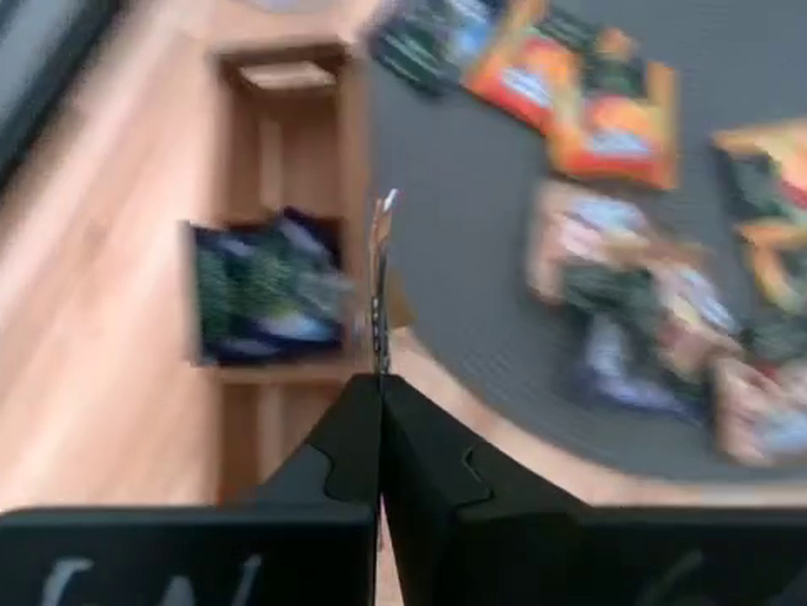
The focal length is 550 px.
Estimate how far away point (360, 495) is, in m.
0.06
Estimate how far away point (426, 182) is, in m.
0.31
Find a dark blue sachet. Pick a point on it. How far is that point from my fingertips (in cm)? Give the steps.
Where the fingertips would meet: at (379, 403), depth ≈ 11.0 cm
Dark blue sachet: at (266, 288), depth ≈ 25.9 cm
Forward = object depth - fingertip depth = 25.9 - 11.0 = 14.9 cm
Right of the fingertips ≈ -4.0 cm
Down from the fingertips ≈ -2.8 cm
Distance = √(forward² + right² + down²) = √(14.9² + (-4.0)² + (-2.8)²) = 15.7 cm
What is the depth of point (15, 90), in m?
0.33
